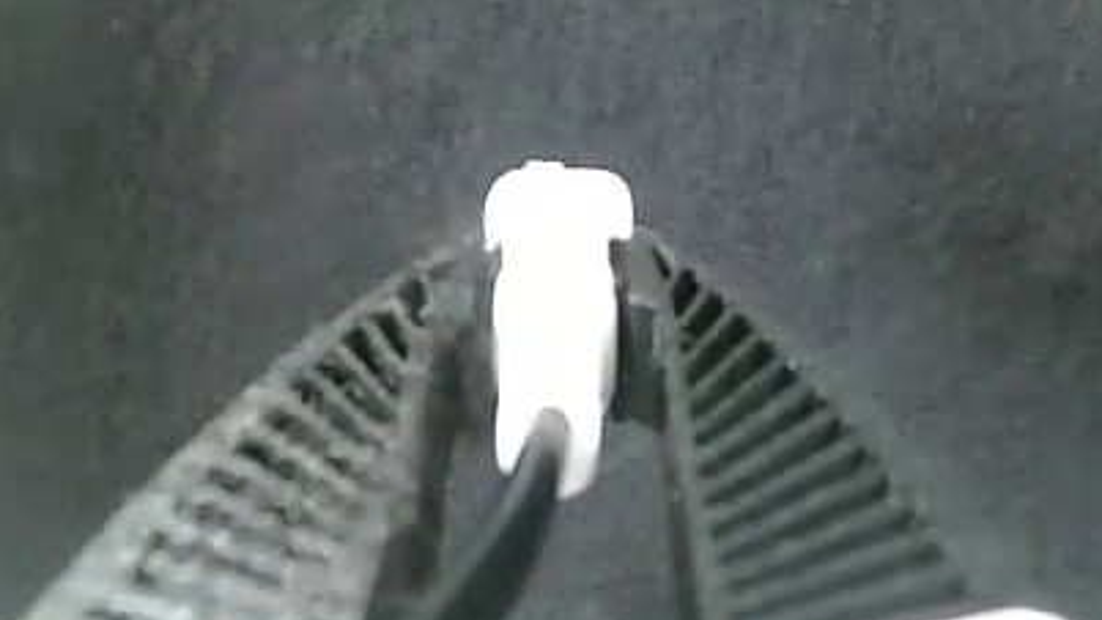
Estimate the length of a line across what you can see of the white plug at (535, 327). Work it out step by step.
Actual size ≈ 1.2 cm
Edges: (491, 323), (616, 336)
Apparent size = √((616 − 491)² + (336 − 323)²) = 126 px
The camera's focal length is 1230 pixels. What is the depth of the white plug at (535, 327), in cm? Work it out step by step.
Distance from the camera = focal length × actual size / apparent size = 1230 × 1.2 / 126 = 11.7 cm
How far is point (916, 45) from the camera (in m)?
0.195
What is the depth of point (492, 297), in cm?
12.5
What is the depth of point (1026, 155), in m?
0.189
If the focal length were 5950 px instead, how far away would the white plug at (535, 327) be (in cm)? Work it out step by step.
Distance from the camera = focal length × actual size / apparent size = 5950 × 1.2 / 126 = 56.7 cm
